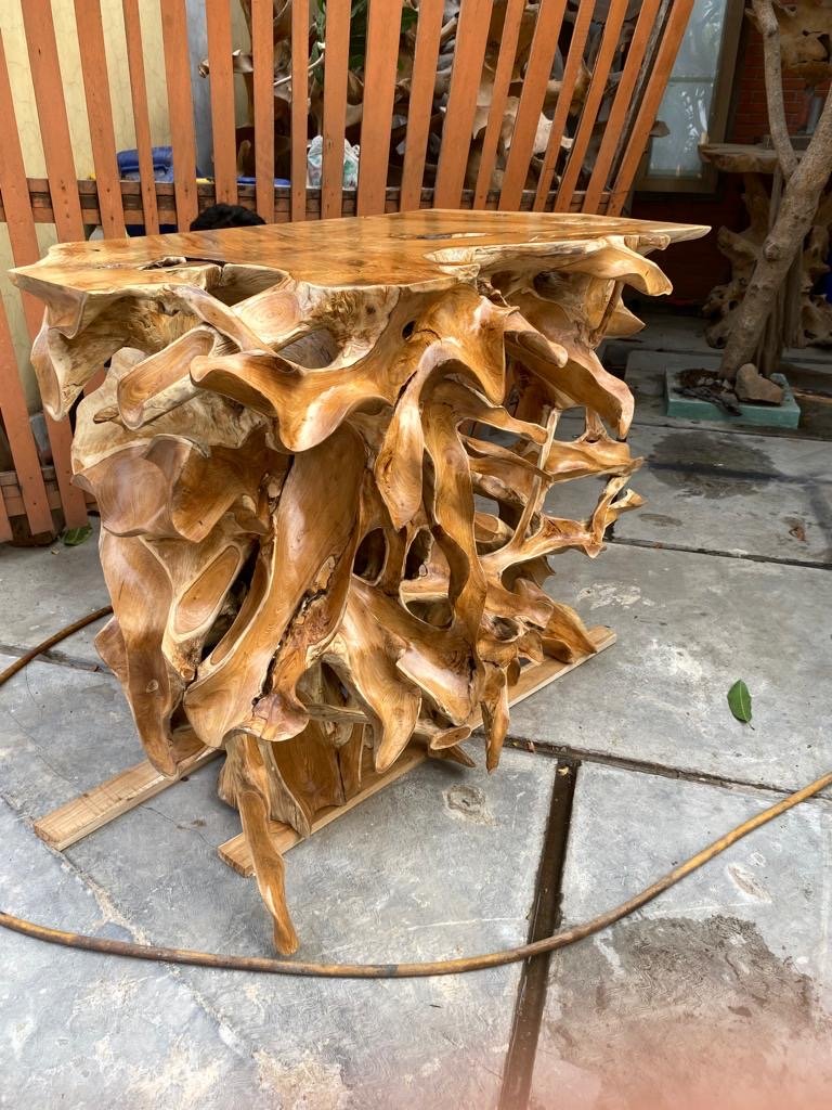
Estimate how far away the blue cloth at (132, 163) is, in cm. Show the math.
Edge pixels: (117, 166), (173, 164)
Real size ≈ 18.8 cm
Size in the image = √((173 − 117)² + (166 − 164)²) = 56 px
Focal length ≈ 840 px
Distance = focal length × real size ÷ size in the image = 840 × 18.8 ÷ 56 = 282.0 cm
